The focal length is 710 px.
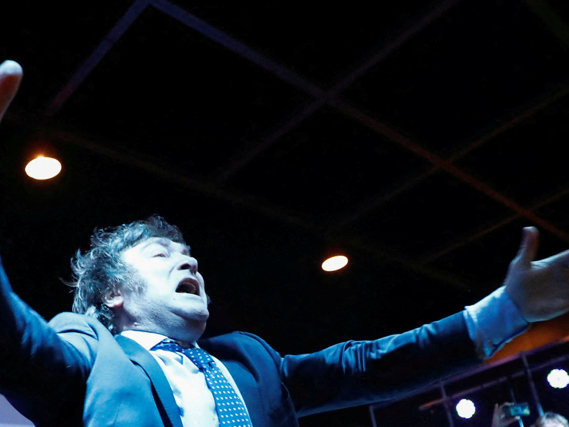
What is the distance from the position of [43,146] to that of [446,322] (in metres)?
3.18

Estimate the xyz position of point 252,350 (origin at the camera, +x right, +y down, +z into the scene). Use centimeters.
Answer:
(-7, 31, 160)

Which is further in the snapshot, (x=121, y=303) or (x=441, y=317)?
(x=441, y=317)

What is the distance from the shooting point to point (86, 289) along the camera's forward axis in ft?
6.07

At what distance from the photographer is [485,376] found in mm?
6526

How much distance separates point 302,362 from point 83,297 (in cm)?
59

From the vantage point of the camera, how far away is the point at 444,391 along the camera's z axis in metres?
6.75

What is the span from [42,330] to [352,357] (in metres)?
0.75

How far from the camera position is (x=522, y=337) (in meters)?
7.83

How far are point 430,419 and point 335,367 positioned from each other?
5544 millimetres

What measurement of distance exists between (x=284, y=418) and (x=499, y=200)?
4795 mm

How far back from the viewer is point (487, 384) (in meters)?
6.48

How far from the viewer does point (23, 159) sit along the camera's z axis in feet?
14.1

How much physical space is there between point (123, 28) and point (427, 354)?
2.63 metres

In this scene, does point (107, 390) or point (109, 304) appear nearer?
point (107, 390)

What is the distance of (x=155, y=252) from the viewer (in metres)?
1.76

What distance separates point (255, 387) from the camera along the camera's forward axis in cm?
149

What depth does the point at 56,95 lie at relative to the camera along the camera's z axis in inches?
156

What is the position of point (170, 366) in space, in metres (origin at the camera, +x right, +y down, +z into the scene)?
(-0.22, 0.30, 1.41)

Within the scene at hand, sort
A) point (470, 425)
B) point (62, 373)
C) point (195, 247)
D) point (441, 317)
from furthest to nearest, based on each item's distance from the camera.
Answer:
1. point (441, 317)
2. point (470, 425)
3. point (195, 247)
4. point (62, 373)

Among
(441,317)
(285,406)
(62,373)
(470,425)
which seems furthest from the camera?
(441,317)

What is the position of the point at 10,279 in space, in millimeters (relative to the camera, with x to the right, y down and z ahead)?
(-1968, 493, 5344)

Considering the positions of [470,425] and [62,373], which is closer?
[62,373]
